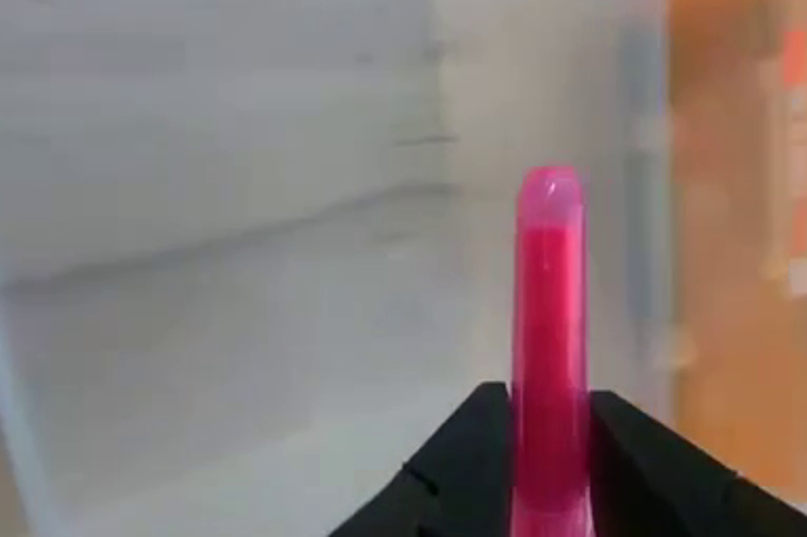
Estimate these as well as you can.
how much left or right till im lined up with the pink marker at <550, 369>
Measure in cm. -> 0.2 cm to the left
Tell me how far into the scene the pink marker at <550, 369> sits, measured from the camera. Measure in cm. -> 9.7 cm
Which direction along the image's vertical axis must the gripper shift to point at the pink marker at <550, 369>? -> up
